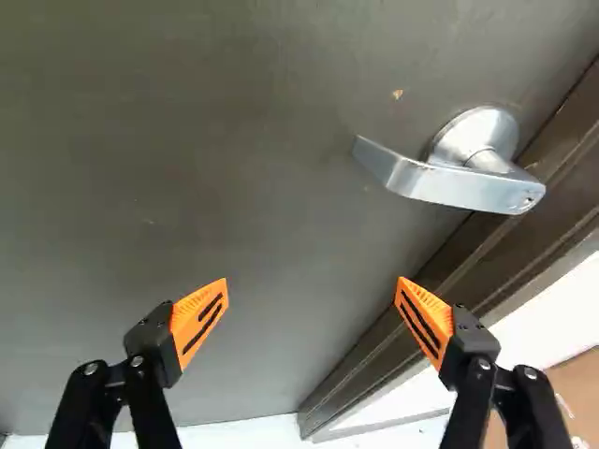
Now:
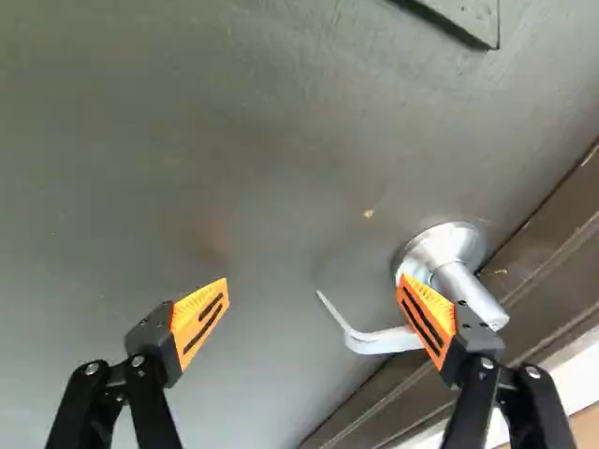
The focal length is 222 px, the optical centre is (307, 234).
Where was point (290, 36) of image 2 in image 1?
out of view
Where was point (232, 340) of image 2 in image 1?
[263, 257]
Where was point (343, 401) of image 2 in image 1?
[366, 332]
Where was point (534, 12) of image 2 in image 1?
out of view
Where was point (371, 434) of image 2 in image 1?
[396, 356]
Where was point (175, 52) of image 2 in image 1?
out of view
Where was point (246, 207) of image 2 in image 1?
[274, 87]
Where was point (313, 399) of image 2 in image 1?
[338, 330]
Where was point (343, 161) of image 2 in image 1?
[372, 24]
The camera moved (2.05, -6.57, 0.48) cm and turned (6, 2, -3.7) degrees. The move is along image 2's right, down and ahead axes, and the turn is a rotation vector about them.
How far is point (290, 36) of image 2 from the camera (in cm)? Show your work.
Same point in image 1: out of view, so can't triangulate
Depth by eye ≈ 10.5 cm
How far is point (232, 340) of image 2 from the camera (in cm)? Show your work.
Same point in image 1: (263, 257)
Lens distortion: small
With the camera's turn undone = (263, 257) rotated by (-6, -2, 3.7) degrees = (252, 278)
Shift in y = 278 - 340 = -62 px
Pixels from centre = 278 - 234 = 44 px
Depth = (focal length * move down - pixels from centre * move ahead) / shift = (222 * (-6.57) - 44 * 0.48) / (-62) = (-1458.54 - 21.12) / (-62) = -1479.66 / (-62) = 23.9 cm
